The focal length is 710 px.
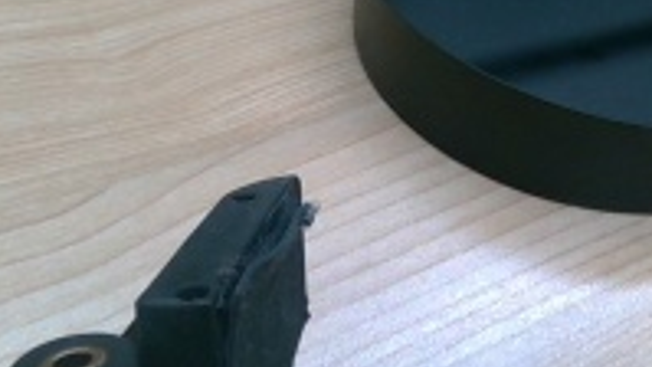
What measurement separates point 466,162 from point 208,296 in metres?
0.122

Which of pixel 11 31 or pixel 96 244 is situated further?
pixel 11 31

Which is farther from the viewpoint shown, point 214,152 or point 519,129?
point 214,152

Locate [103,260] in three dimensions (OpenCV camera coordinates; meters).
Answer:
(-0.048, 0.017, 0.166)

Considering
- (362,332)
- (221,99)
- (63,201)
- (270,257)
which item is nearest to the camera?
(270,257)

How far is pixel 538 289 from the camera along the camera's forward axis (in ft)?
0.524

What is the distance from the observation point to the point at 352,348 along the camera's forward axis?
0.494 feet

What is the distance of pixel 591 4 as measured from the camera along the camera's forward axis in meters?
0.232

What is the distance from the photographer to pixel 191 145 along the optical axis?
0.623ft

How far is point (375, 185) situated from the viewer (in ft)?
0.594

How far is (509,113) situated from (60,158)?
0.363 feet

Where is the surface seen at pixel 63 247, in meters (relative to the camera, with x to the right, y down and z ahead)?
(-0.058, 0.014, 0.168)

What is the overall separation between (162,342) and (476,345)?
0.094m

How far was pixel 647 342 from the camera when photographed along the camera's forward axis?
15.0 cm

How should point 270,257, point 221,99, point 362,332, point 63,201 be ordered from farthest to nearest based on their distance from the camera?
point 221,99
point 63,201
point 362,332
point 270,257

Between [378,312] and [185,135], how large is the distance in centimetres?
7.2

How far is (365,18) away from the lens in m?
0.196

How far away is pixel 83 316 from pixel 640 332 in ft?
0.397

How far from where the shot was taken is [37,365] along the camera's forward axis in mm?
70

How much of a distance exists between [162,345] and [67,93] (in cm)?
14.6

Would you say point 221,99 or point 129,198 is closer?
point 129,198

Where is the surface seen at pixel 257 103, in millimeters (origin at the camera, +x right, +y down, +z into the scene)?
(-18, -22, 201)

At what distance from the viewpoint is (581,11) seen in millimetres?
229
